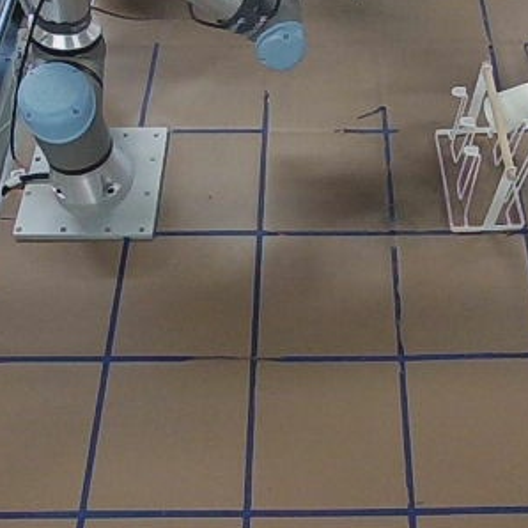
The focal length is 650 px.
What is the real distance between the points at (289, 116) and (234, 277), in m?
0.38
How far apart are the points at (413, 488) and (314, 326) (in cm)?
29.8
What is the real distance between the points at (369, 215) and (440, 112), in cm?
28.7
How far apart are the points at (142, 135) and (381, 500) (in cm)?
80.9
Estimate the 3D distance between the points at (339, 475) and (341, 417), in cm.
8.8
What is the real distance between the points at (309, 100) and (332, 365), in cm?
57.7
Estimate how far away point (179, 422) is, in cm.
101.0
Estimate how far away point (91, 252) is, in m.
1.16
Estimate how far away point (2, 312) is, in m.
1.11
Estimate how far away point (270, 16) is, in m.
0.94
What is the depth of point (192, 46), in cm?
141.4
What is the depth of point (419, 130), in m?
1.30
